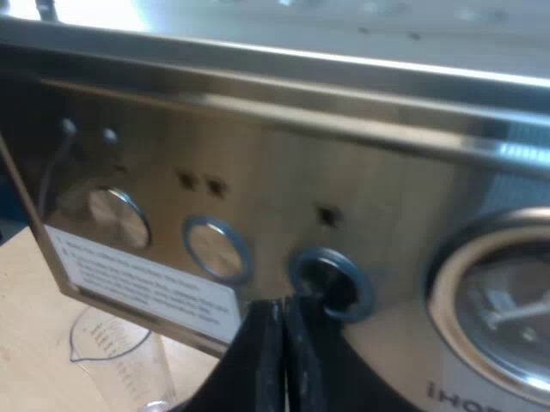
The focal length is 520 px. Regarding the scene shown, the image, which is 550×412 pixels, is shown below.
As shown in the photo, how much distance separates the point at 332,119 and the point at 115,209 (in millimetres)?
72

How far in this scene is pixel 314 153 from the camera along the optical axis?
0.10 metres

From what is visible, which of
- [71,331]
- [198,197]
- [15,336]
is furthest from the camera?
[15,336]

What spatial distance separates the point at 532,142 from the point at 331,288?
0.175ft

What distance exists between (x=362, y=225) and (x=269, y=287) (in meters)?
0.04

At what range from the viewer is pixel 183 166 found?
116 mm

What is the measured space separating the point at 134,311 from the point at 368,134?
108 mm

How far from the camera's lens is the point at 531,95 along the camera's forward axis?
0.246ft

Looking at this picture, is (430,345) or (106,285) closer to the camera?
(430,345)

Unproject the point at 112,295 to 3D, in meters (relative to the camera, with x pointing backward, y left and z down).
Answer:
(-0.167, 0.054, 0.025)

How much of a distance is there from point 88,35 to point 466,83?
75 mm

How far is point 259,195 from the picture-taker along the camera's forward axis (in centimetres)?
11.0

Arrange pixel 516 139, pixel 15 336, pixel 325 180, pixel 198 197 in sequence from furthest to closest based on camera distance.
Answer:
pixel 15 336 > pixel 198 197 > pixel 325 180 > pixel 516 139

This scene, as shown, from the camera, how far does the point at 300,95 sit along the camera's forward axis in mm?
92

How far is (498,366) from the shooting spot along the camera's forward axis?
0.348 feet

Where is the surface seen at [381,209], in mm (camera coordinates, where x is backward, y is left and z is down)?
(-97, -18, -1)

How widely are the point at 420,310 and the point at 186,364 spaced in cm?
35.7

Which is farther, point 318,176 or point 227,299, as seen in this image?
point 227,299

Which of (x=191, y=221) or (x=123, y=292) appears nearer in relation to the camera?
(x=191, y=221)

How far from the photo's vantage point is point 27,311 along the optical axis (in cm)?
49.3

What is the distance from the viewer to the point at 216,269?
5.19 inches

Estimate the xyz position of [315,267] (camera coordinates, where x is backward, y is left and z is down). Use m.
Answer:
(-0.114, -0.007, 0.011)

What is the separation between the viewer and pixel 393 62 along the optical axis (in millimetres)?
83
